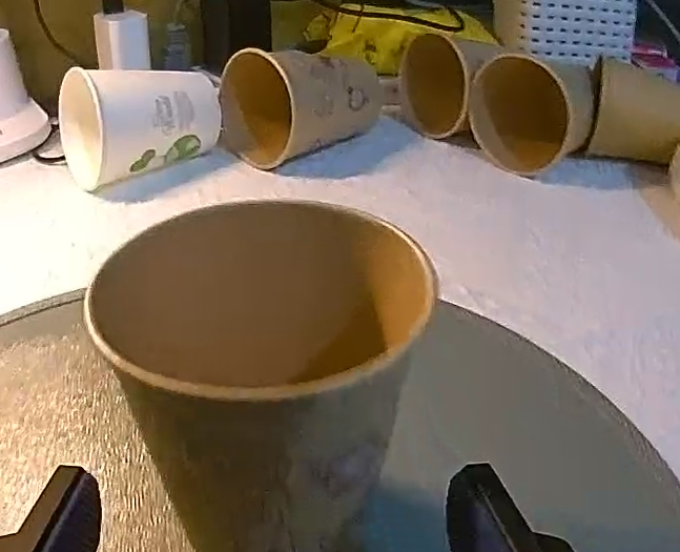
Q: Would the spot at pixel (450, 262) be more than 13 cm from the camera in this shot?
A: yes
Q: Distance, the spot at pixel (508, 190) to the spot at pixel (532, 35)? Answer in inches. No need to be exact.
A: 6 in
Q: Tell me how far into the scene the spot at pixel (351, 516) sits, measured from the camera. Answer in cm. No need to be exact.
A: 15 cm
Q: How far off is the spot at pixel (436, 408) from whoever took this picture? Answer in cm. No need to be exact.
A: 22 cm
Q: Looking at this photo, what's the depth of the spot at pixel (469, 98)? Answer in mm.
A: 392 mm
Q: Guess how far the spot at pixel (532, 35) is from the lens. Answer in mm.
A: 446 mm
